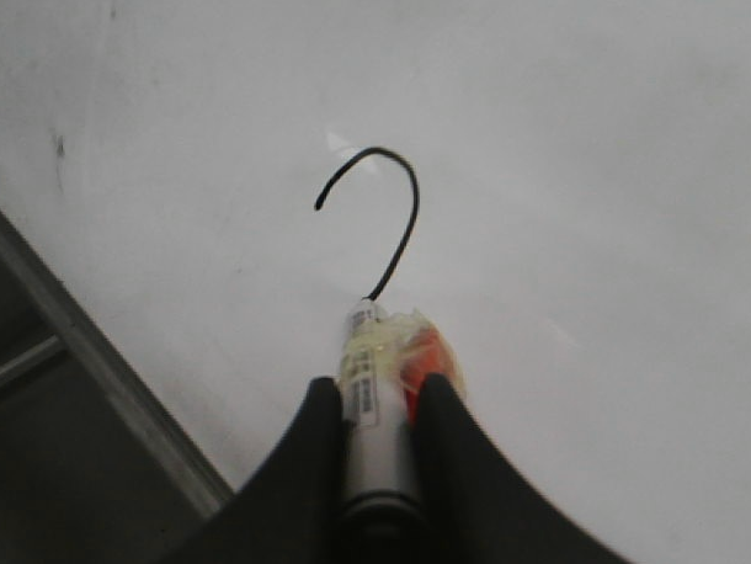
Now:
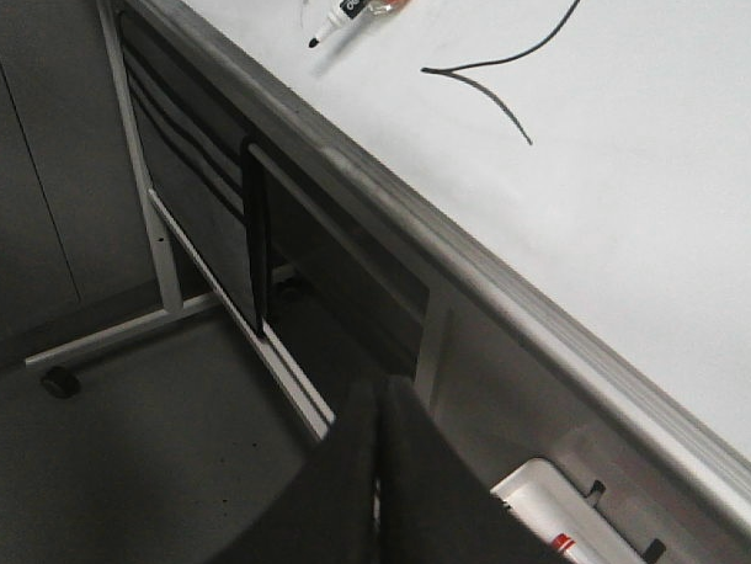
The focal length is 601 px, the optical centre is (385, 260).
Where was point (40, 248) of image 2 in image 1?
out of view
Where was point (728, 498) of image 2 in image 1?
out of view
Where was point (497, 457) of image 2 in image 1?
out of view
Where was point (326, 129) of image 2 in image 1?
[106, 361]
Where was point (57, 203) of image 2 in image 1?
out of view
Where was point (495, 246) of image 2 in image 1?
out of view
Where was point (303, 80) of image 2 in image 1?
[70, 273]
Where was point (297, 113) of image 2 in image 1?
[67, 328]
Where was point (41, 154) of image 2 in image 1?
out of view
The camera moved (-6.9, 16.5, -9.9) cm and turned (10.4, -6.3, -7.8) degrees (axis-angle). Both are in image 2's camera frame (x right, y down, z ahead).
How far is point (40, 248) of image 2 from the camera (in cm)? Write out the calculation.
In image 1: out of view, so can't triangulate
Depth ~ 111.7 cm
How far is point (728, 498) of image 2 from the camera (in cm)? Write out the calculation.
In image 1: out of view, so can't triangulate
Depth ~ 21.2 cm
